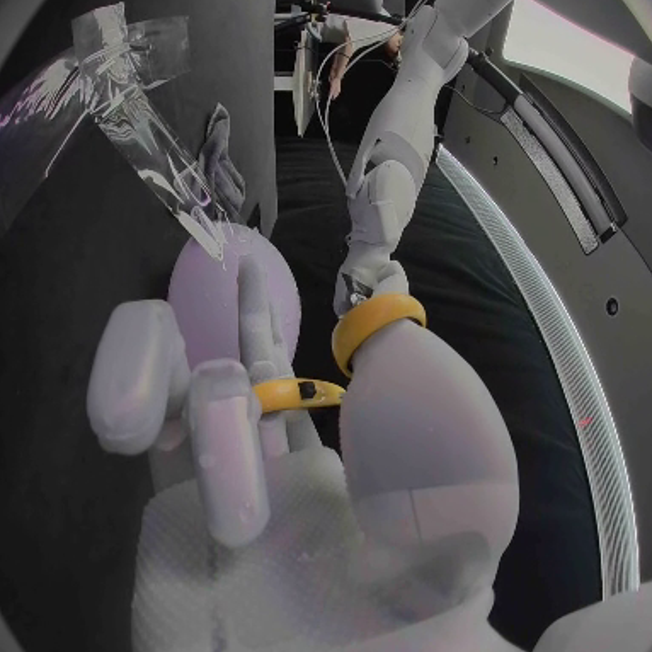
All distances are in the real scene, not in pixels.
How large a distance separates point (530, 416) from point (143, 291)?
1.422 meters

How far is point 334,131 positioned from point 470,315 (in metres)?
2.245

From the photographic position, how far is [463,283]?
126.9 cm

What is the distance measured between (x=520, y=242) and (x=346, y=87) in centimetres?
210.0

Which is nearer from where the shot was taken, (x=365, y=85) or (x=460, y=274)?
(x=460, y=274)

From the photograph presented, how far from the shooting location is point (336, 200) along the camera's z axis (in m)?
1.546

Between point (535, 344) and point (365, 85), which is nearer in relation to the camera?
point (535, 344)

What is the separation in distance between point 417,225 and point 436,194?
67.4 cm

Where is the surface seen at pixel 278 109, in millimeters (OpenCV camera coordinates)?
(-532, -1923, 2116)

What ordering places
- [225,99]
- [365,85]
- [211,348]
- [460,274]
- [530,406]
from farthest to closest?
1. [365,85]
2. [460,274]
3. [530,406]
4. [225,99]
5. [211,348]

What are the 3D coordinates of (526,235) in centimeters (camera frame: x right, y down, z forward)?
(143.7, -54.3, 123.5)

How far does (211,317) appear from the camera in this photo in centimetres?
19.1

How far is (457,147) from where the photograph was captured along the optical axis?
201.0 centimetres

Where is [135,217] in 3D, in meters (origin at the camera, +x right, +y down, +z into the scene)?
(-0.191, -0.090, 0.176)

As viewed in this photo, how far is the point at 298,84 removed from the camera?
3.653ft

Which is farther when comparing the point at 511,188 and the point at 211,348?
the point at 511,188

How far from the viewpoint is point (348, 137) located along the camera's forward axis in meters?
2.387

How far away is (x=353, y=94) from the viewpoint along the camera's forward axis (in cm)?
205.3

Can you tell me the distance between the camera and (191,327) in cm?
19.3

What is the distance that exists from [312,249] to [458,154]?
6.714 ft

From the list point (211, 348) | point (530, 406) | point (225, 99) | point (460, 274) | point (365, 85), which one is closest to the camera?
point (211, 348)

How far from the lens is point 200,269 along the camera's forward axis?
0.625ft

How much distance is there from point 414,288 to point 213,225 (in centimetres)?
114.5
